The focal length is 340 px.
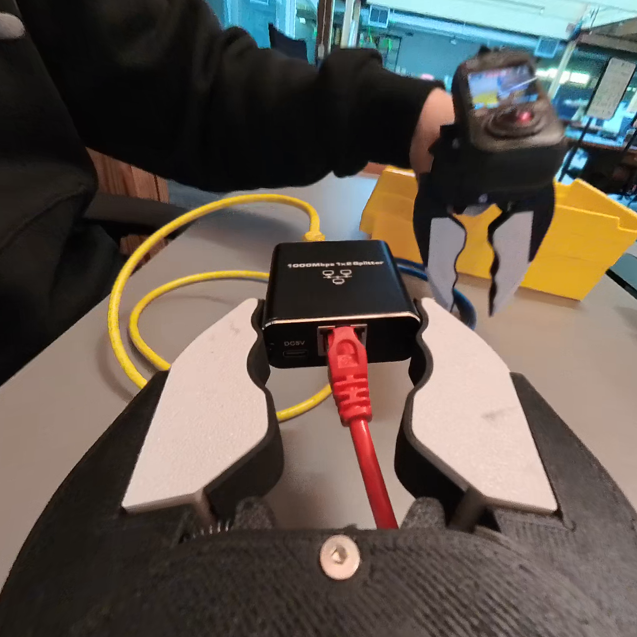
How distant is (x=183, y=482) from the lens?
2.57 inches

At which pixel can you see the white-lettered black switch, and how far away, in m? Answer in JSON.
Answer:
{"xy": [340, 291], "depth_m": 0.117}

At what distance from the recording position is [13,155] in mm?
272

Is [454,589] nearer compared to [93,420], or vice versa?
[454,589]

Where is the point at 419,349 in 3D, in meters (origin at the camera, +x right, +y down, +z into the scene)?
(0.031, 0.009, 0.099)

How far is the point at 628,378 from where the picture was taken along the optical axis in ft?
0.916

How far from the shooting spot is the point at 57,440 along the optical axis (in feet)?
0.617

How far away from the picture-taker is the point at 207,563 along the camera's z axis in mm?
50

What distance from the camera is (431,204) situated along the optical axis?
24.9cm

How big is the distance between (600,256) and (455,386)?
391 mm

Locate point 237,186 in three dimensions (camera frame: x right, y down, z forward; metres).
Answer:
(-0.089, -0.151, 0.393)

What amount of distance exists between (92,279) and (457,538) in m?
0.370

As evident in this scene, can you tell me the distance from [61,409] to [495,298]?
31.1 centimetres

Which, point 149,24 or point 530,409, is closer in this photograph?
point 530,409

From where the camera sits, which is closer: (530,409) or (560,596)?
(560,596)

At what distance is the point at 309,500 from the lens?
17.3 centimetres

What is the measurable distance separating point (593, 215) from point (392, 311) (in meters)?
0.353

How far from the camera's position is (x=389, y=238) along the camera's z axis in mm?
407
